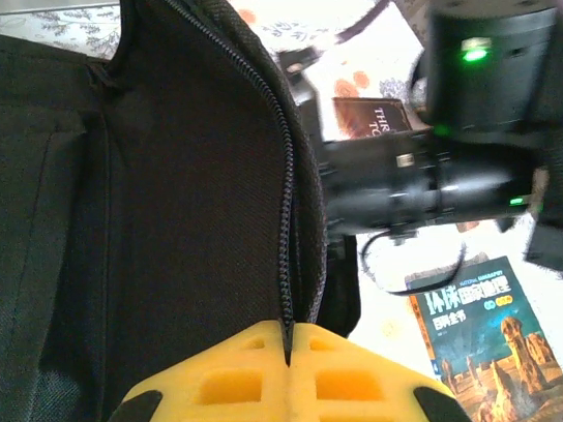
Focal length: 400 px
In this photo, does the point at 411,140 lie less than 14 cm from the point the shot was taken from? No.
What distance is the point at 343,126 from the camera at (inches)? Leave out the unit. 19.5
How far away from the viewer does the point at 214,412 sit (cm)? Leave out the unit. 6.0
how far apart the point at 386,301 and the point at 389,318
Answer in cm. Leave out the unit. 1.8
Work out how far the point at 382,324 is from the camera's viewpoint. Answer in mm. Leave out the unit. 434
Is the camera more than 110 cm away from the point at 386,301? No.
